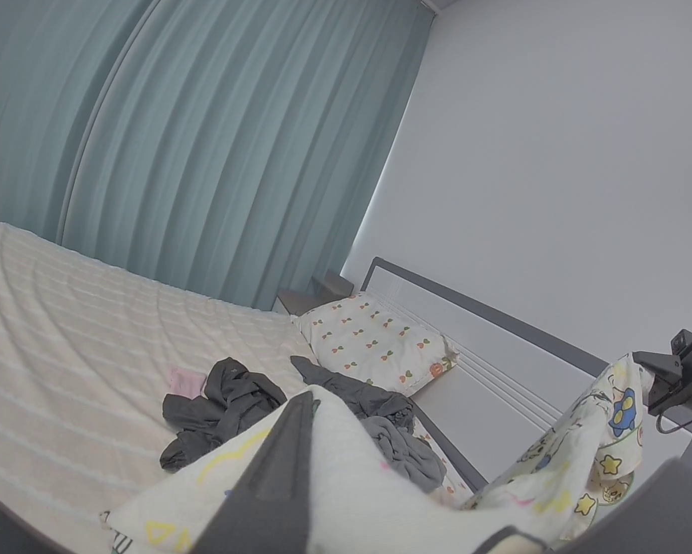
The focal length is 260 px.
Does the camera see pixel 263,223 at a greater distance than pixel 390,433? Yep
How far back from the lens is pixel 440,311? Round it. 96 cm
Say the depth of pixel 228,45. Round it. 98 cm
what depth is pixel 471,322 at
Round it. 83 cm
